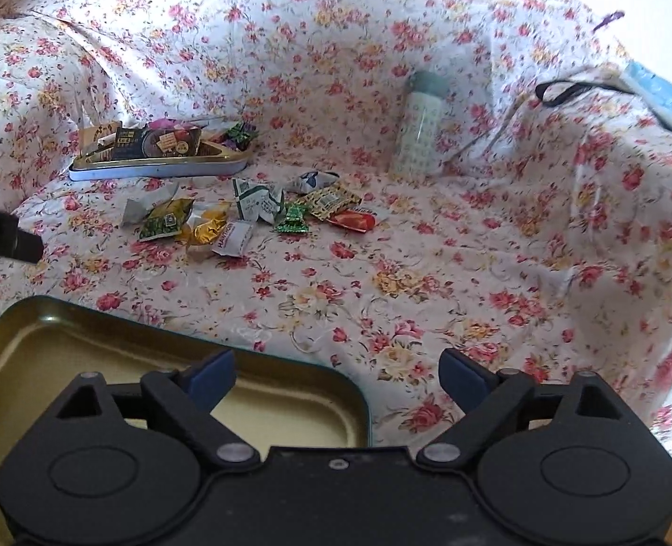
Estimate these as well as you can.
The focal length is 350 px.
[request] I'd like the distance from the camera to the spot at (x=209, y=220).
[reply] 348 mm
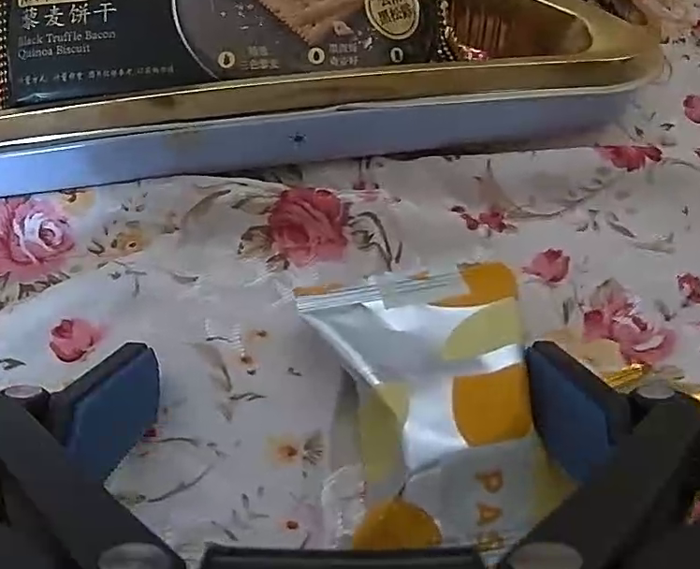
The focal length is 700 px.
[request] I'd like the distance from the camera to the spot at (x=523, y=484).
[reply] 127 mm
